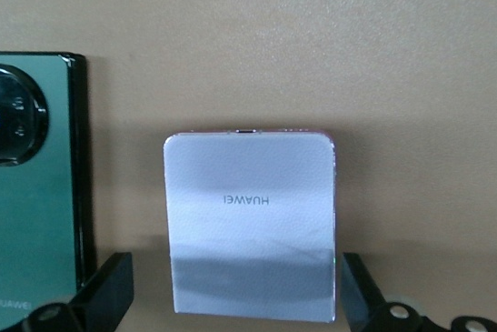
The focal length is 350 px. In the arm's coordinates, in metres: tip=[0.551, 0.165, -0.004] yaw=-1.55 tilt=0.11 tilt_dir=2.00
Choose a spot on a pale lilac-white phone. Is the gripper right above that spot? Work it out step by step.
Pale lilac-white phone: pixel (249, 224)
Where the gripper would land: (236, 260)
Gap right in the picture ≈ 0.007 m
Gap up in the picture ≈ 0.022 m
Picture right, in the arm's axes = (cos(yaw), sin(yaw)) = (cos(-1.55), sin(-1.55)) = (0.021, -1.000)
Picture up, in the arm's axes = (-sin(yaw), cos(yaw)) = (1.000, 0.021)
Move = gap right · picture right + gap up · picture up = 0.007 · (0.021, -1.000) + 0.022 · (1.000, 0.021) = (0.022, -0.007) m
Target = tip + move = (0.551, 0.165) + (0.022, -0.007) = (0.573, 0.158) m
Length of the move = √(0.022² + (-0.007)²) = 0.023 m
Lined up (within 0.02 m)? 0.023 ≥ 0.02, so no
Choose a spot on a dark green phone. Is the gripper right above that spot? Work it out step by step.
Dark green phone: pixel (20, 188)
Where the gripper would land: (236, 260)
Gap right in the picture ≈ -0.102 m
Gap up in the picture ≈ 0.035 m
Picture right, in the arm's axes = (cos(yaw), sin(yaw)) = (cos(-1.55), sin(-1.55)) = (0.021, -1.000)
Picture up, in the arm's axes = (-sin(yaw), cos(yaw)) = (1.000, 0.021)
Move = gap right · picture right + gap up · picture up = -0.102 · (0.021, -1.000) + 0.035 · (1.000, 0.021) = (0.033, 0.103) m
Target = tip + move = (0.551, 0.165) + (0.033, 0.103) = (0.584, 0.268) m
Length of the move = √(0.033² + 0.103²) = 0.108 m
Lined up (within 0.02 m)? 0.108 ≥ 0.02, so no
